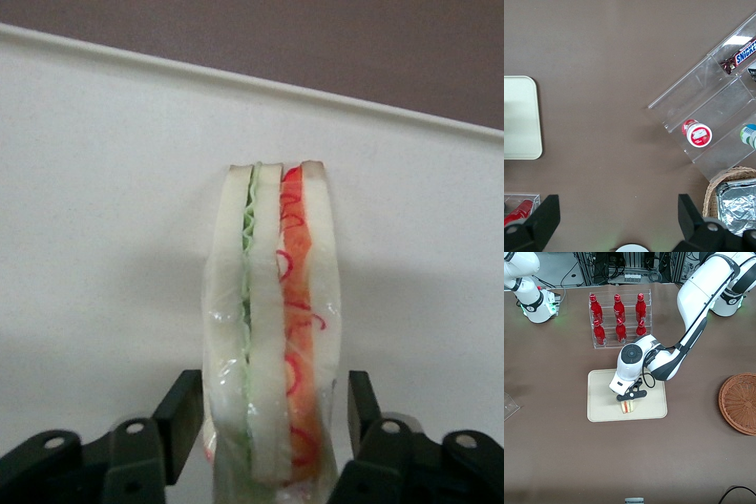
Would the gripper have to move left or right to meet the tray near [95, 189]? Reply in plain English. Left for the tray near [95, 189].
What is the remaining forward travel for the fingers to reach the tray near [95, 189]? Reply in plain English. Approximately 44 mm.
